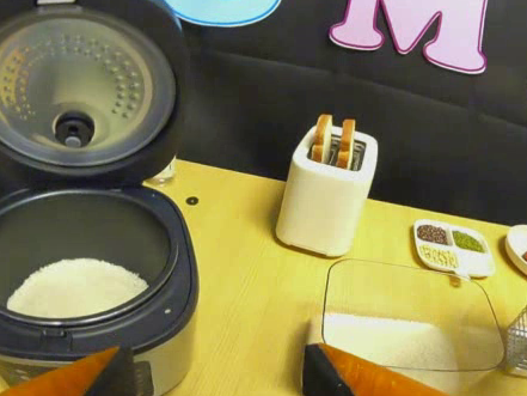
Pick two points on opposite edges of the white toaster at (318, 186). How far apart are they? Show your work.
Actual span ≈ 11.9 cm
Endpoints: (287, 177), (365, 200)
Apparent span = √((365 − 287)² + (200 − 177)²) = 81 px
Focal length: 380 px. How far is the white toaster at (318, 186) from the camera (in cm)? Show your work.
Depth = focal length × actual span / apparent span = 380 × 11.9 / 81 = 55.8 cm
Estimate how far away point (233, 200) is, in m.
0.710
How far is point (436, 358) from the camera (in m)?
0.357
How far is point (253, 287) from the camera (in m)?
0.499
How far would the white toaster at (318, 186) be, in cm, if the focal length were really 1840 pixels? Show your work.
Depth = focal length × actual span / apparent span = 1840 × 11.9 / 81 = 270.3 cm
